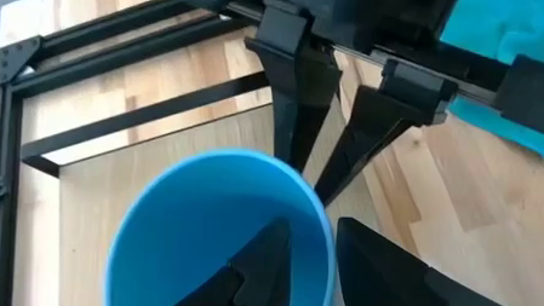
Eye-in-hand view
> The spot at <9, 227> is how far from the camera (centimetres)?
Estimated at 42.6 centimetres.
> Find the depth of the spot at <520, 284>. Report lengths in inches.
The camera is 12.4 inches from the spot at <520, 284>.
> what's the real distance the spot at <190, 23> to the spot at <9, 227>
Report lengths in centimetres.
That's roughly 30.9 centimetres.
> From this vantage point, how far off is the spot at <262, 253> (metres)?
I'd estimate 0.079 metres.
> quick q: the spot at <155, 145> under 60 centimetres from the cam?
yep
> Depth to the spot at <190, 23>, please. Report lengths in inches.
Roughly 18.9 inches.
